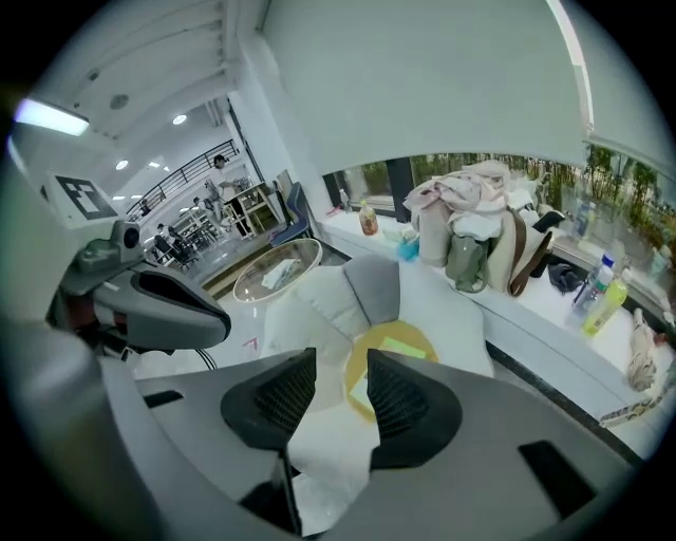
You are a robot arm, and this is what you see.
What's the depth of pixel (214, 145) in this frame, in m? 3.590 meters
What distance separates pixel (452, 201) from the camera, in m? 0.446 meters
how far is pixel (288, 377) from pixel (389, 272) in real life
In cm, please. 66.0 centimeters
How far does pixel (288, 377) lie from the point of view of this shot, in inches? 3.0 inches
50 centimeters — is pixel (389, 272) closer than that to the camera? no
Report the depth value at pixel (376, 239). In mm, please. 916 millimeters
